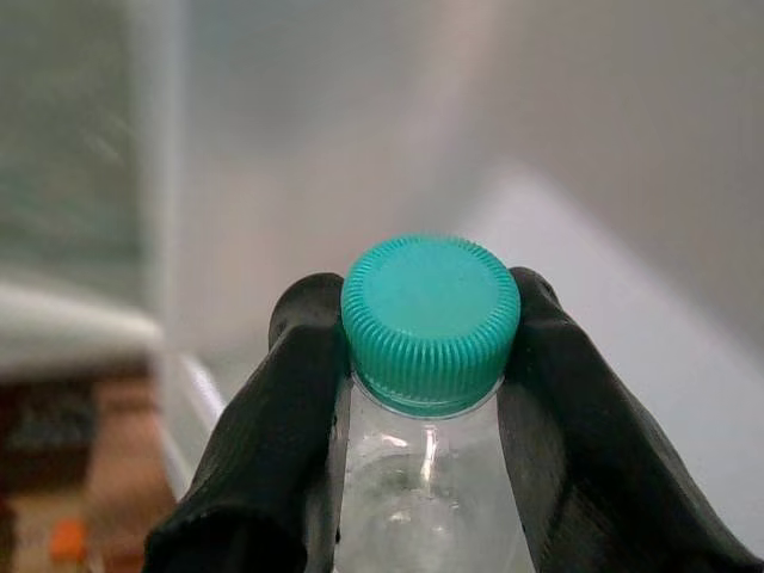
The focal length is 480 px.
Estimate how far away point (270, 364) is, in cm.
6.8
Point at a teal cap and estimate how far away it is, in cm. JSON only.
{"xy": [432, 319], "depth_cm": 7.5}
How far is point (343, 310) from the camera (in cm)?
7.9
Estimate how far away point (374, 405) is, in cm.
8.4
